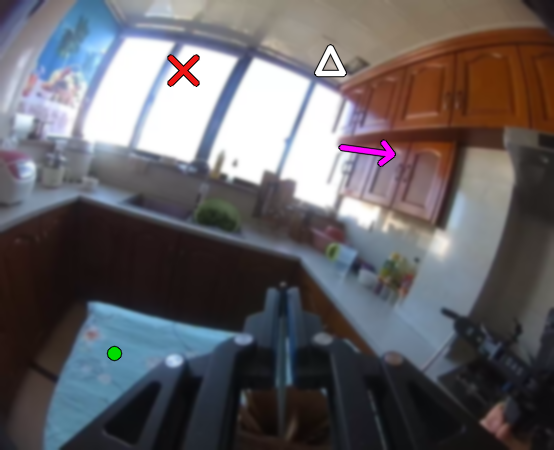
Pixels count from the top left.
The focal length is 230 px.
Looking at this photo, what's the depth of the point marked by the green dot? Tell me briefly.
That's 0.31 metres.

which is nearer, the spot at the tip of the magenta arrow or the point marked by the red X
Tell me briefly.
Pretty sure it's the spot at the tip of the magenta arrow.

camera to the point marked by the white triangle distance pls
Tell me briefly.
Depth: 1.44 metres.

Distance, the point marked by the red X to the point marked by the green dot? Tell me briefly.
~2.09 metres

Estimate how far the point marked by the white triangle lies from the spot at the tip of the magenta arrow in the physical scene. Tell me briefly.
approx 0.99 metres

